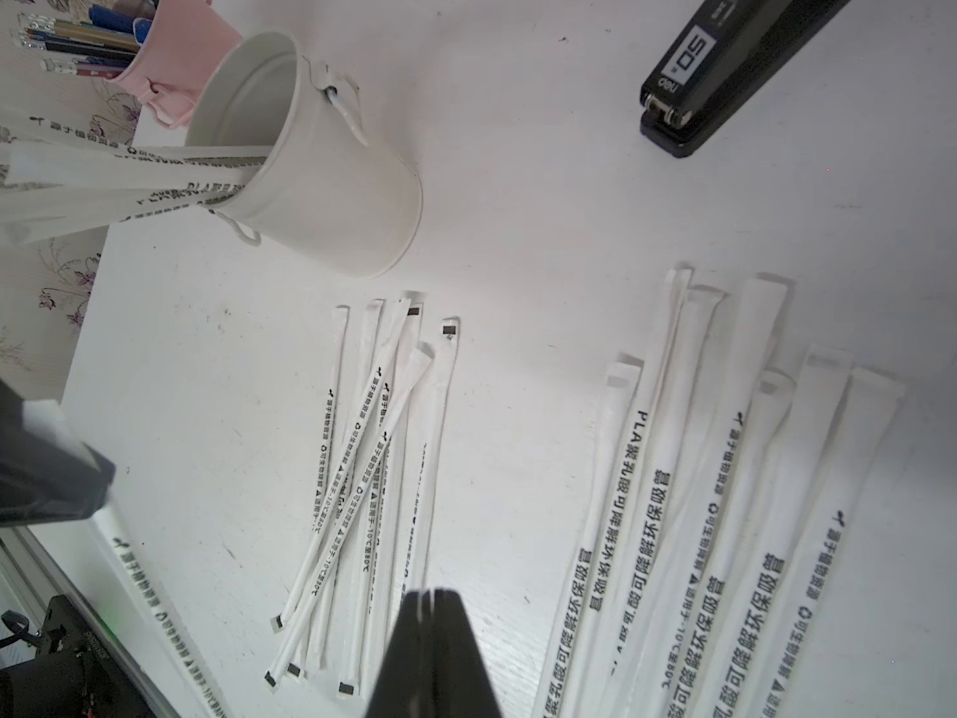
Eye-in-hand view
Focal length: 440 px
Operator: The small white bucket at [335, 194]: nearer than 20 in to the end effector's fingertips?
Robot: yes
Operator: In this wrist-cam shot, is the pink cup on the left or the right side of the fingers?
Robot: left
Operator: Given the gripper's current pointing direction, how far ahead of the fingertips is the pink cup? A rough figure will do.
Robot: about 13 in
